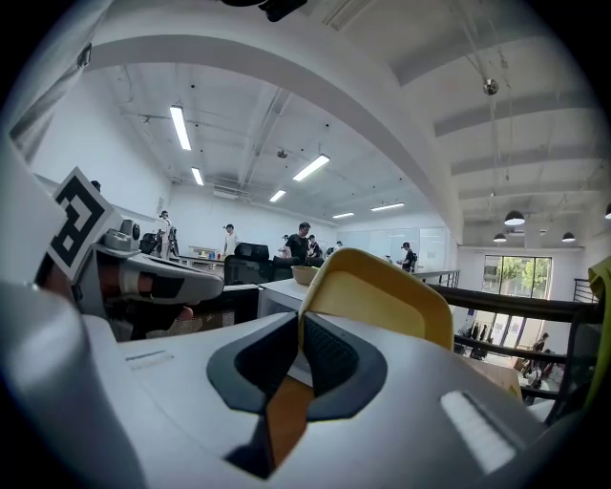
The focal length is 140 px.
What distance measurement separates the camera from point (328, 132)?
8.676ft

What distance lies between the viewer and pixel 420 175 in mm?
1343

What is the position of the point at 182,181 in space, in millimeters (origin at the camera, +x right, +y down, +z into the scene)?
(-5155, -2627, 4895)

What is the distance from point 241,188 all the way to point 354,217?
5.089 metres

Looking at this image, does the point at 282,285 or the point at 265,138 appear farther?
the point at 265,138

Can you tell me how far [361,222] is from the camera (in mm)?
6078

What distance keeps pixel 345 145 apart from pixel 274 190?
3647 mm

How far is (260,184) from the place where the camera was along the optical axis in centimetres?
565.9

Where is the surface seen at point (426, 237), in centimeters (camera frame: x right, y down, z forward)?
(414.2, -19.4, 401.4)

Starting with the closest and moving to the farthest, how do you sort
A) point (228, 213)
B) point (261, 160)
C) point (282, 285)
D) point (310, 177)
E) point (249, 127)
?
point (282, 285) < point (249, 127) < point (261, 160) < point (310, 177) < point (228, 213)

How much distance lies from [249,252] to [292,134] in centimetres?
293.7

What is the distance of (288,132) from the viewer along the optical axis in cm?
277.8

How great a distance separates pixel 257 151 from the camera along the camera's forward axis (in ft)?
11.097

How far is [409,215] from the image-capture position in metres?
4.542

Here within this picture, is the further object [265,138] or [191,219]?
[191,219]

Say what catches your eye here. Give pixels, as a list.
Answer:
- container (384, 299)

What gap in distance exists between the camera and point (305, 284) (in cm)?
45.6

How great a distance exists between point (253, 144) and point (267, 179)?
2035mm
